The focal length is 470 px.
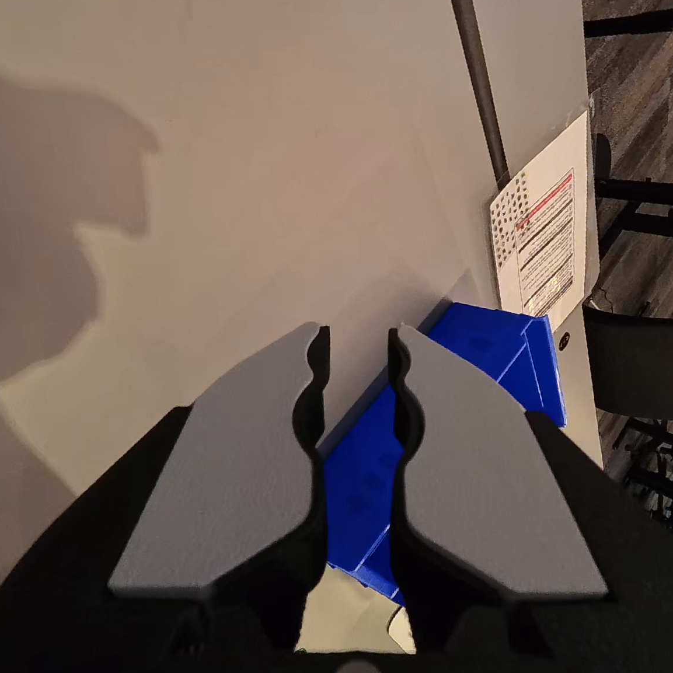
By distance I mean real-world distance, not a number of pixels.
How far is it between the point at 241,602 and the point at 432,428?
0.044 metres

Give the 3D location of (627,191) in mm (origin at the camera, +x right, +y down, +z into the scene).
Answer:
(528, -258, 837)

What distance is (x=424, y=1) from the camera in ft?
1.161

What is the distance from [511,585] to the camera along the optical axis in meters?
0.060

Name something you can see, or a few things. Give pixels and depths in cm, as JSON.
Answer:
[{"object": "pale counter", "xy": [225, 18], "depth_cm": 27.4}, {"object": "bin", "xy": [487, 352], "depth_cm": 42.6}, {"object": "printed sheet", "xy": [543, 230], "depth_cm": 56.8}]

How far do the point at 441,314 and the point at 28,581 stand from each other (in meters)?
0.460

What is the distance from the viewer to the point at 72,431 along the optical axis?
29.0cm

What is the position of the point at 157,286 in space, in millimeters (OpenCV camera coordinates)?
(-107, -29, 296)

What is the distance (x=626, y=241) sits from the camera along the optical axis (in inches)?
100.42

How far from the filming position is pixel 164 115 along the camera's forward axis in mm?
270

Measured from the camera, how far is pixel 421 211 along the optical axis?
42.3cm

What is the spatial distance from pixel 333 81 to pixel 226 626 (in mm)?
341

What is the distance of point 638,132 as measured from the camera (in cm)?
222.8

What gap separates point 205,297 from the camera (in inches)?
12.51

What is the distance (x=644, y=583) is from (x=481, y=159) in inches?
17.84
